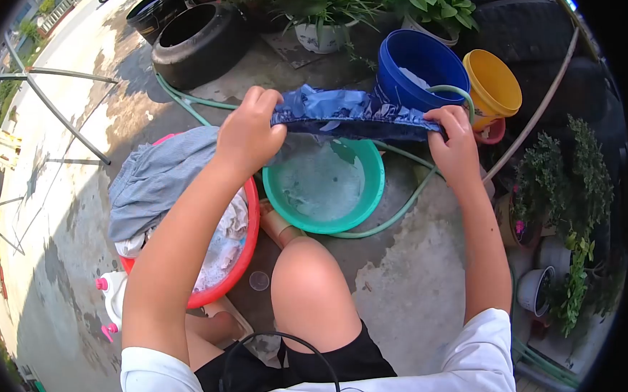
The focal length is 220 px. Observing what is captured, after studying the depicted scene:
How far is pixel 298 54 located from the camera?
87.4 cm

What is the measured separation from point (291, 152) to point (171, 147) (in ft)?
1.322

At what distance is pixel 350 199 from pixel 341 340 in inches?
20.44

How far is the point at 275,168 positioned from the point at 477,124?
817mm

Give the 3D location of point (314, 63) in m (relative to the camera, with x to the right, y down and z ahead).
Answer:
(0.011, -0.604, 0.876)

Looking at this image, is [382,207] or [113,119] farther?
[113,119]

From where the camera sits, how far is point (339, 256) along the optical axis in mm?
746

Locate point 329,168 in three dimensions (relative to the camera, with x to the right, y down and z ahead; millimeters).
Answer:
(52, -93, 741)

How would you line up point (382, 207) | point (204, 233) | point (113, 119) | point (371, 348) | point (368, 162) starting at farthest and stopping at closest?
point (113, 119) → point (382, 207) → point (368, 162) → point (371, 348) → point (204, 233)

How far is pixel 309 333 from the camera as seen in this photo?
0.257 m

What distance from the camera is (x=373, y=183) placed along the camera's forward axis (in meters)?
0.694

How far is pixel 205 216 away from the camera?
22.2 cm

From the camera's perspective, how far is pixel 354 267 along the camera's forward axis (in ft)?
2.407

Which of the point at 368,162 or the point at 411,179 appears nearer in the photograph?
the point at 368,162

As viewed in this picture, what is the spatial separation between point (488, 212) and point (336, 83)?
81.8 centimetres

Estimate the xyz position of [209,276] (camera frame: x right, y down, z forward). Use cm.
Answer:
(-32.0, 24.8, 59.5)

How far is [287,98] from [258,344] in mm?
815

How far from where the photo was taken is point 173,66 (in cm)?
71.0

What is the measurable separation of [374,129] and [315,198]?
0.416 meters

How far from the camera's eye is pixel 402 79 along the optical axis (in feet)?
1.695

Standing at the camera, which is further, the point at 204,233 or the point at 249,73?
the point at 249,73

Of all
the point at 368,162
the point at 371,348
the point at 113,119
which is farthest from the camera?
the point at 113,119

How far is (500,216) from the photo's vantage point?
0.666m
